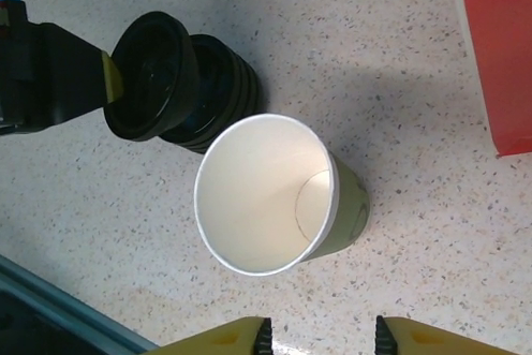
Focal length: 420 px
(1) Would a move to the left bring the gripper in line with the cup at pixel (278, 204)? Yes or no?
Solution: yes
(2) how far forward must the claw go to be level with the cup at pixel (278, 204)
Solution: 0.205 metres from the fingertips.
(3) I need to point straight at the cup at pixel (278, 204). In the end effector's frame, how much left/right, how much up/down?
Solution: Move the gripper 0.031 metres left and 0.082 metres down.
